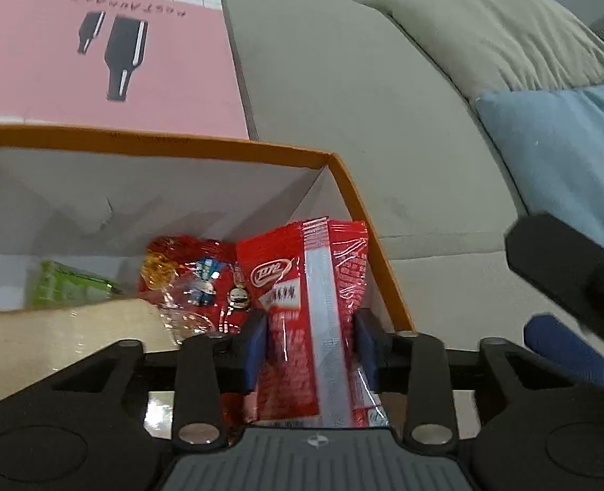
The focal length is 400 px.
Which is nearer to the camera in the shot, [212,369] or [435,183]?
[212,369]

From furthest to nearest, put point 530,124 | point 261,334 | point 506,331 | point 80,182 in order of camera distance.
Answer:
point 530,124 → point 506,331 → point 80,182 → point 261,334

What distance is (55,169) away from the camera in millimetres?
162

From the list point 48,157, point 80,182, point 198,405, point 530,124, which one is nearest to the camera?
point 198,405

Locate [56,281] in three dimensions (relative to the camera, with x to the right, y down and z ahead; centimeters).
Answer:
(-13.2, 2.1, 18.5)

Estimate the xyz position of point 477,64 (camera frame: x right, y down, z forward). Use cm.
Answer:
(32.5, -33.3, 63.1)

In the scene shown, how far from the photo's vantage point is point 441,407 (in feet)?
0.223

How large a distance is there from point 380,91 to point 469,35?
306 mm

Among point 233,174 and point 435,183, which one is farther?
point 435,183

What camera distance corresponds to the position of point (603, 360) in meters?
0.124

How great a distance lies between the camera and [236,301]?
0.239 meters

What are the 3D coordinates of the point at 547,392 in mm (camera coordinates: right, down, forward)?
(49, 30, 65)

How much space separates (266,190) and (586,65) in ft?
2.568

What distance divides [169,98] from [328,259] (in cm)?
28.0

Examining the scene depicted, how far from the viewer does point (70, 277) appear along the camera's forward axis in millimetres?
190

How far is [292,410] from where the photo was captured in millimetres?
126

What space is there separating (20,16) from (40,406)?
474 millimetres

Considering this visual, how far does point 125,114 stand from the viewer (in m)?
0.312

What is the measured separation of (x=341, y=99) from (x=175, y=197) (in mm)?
337

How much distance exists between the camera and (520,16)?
2.127ft

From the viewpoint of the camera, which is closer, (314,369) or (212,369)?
(212,369)

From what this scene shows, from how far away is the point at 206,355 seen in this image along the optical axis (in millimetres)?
91

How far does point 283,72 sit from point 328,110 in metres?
0.078
